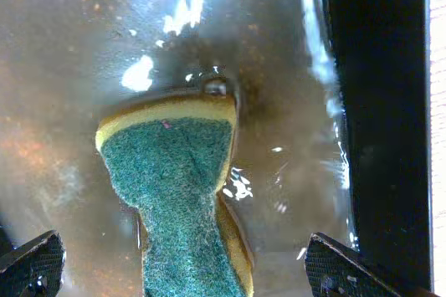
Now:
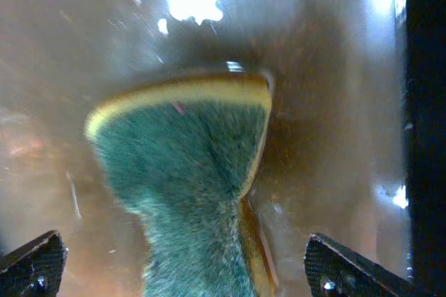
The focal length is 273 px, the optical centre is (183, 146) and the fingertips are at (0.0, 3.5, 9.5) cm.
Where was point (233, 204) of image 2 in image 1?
[210, 197]
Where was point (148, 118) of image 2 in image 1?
[143, 132]
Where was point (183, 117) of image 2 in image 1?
[169, 131]
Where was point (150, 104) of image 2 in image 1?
[144, 122]
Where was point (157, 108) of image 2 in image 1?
[149, 124]
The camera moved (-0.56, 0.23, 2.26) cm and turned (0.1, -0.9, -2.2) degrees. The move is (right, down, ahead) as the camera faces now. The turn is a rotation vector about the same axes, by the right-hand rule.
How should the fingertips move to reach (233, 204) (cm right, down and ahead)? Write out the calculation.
In image 1: (210, 197)
Lens distortion: small
Corrected for the turn = (210, 197) rotated by (-0.1, 0.9, 2.2) degrees = (212, 199)
Shift in x = 212 - 233 = -21 px
Pixels from centre = 212 - 183 = 29 px
Depth = (focal length * move right - pixels from centre * move ahead) / shift = (273 * (-0.56) - 29 * 2.26) / (-21) = (-152.88 - 65.54) / (-21) = -218.42 / (-21) = 10.4 cm
Right of the camera = (x - centre x) * depth / focal length = (233 - 183) * 10.4 / 273 = 1.9 cm
Down from the camera = (y - centre y) * depth / focal length = (204 - 146) * 10.4 / 273 = 2.2 cm
From the fingertips = (right, down, depth) - fingertips = (1.9, 2.2, 10.4) - (0.0, 3.5, 9.5) = (1.9, -1.3, 0.9) cm
Between the fingers? maybe
